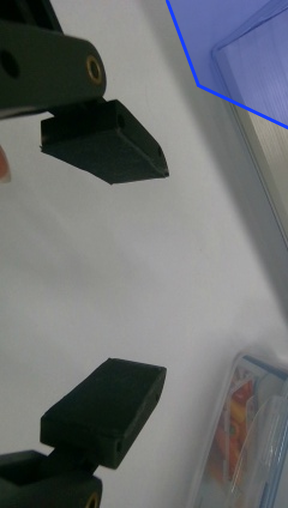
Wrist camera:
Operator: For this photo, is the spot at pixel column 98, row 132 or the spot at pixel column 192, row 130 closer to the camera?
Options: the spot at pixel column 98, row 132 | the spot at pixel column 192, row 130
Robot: the spot at pixel column 98, row 132
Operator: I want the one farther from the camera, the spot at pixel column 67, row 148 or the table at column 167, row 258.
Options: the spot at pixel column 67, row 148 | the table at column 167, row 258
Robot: the table at column 167, row 258
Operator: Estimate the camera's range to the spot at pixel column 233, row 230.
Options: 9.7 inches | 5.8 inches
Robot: 9.7 inches
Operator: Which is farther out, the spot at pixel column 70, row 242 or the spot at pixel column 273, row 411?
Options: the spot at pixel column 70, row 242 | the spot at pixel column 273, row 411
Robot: the spot at pixel column 273, row 411
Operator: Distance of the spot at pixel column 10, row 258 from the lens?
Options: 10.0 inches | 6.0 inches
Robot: 6.0 inches
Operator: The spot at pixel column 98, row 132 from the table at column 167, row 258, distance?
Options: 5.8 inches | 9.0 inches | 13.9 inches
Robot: 5.8 inches
